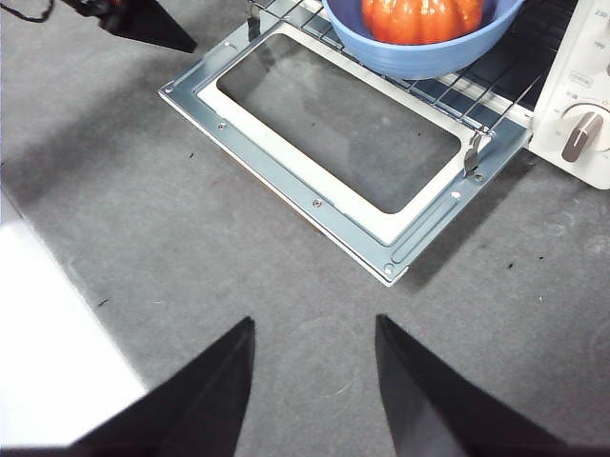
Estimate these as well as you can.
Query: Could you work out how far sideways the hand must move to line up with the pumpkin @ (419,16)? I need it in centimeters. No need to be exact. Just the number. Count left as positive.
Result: -7
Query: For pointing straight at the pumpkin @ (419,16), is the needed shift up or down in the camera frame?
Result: up
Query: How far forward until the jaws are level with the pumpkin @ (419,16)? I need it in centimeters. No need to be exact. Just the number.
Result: 21
